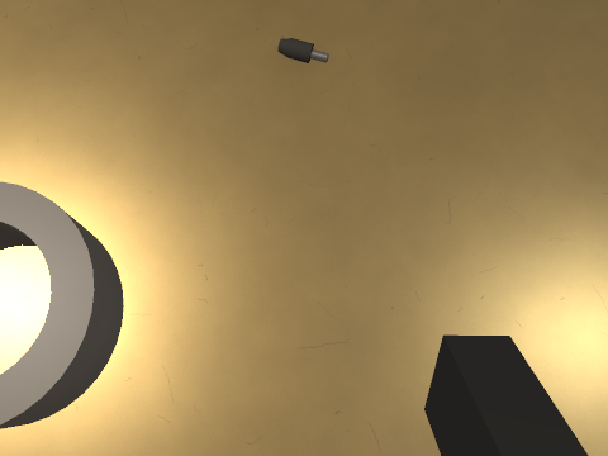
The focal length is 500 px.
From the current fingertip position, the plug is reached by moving 0.038 metres to the right, 0.011 metres up and 0.252 metres forward.
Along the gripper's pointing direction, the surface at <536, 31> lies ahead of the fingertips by 0.272 metres.
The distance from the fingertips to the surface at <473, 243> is 0.231 metres.
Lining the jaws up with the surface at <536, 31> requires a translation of 0.189 metres to the right and 0.020 metres up.
